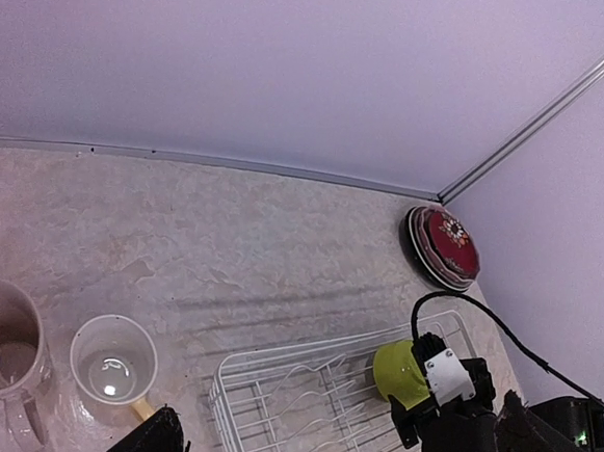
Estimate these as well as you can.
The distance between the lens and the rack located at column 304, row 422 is 17.4 inches.
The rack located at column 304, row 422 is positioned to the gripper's left.
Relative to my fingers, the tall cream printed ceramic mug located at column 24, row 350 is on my left.
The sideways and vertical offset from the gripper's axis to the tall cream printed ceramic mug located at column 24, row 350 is 13.0 inches to the left and 5.4 inches down.
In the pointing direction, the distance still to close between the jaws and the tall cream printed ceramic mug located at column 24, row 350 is 5.7 inches.
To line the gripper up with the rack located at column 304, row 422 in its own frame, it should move 1.5 inches to the left and 12.3 inches down.
